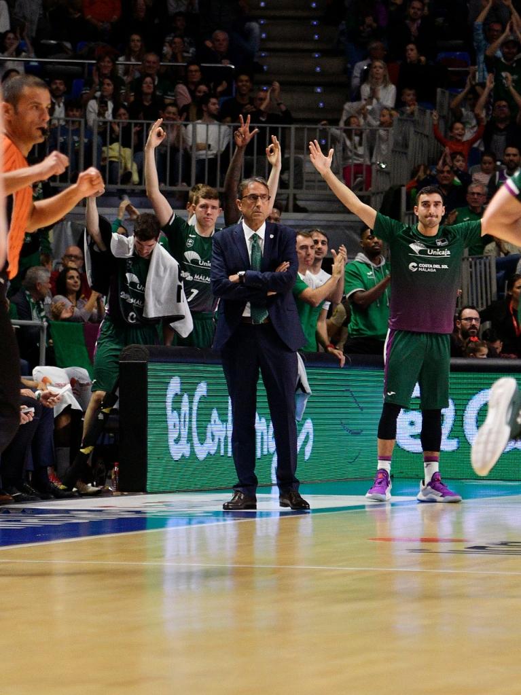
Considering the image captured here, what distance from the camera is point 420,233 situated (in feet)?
61.4

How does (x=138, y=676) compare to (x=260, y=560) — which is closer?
(x=138, y=676)

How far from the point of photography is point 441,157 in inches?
1342

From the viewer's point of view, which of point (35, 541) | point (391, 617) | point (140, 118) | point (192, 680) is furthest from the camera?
point (140, 118)

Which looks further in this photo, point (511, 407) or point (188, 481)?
point (188, 481)

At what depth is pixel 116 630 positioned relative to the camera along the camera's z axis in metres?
6.95

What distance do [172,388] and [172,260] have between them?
100 cm

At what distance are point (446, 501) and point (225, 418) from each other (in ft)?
10.7

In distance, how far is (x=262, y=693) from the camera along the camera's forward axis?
540cm

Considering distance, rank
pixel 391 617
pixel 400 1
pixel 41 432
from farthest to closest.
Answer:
pixel 400 1, pixel 41 432, pixel 391 617

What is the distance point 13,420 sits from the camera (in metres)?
9.64

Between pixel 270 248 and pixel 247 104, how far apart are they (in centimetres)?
1874

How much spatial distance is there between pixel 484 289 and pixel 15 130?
1979 cm

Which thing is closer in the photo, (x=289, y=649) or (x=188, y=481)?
(x=289, y=649)

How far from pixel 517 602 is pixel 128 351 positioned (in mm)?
10847

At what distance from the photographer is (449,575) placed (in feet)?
31.3

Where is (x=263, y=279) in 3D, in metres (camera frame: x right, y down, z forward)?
(0.02, -0.43, 15.70)

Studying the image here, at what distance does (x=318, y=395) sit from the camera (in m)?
22.8

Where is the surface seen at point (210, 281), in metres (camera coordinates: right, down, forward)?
(-0.41, -0.53, 19.92)

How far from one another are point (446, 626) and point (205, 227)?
12.7 meters

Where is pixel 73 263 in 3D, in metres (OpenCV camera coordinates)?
(-1.81, -0.82, 23.98)

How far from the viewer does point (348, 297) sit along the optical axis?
76.2 feet

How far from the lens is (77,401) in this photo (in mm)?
19906
